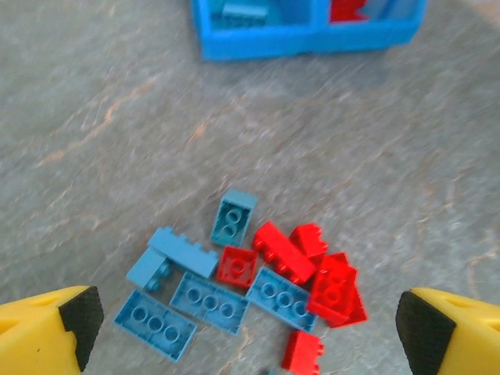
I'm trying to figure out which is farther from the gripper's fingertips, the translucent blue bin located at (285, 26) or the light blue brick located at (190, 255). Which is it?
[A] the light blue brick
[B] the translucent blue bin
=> B
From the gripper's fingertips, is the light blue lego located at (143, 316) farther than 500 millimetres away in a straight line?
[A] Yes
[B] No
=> B
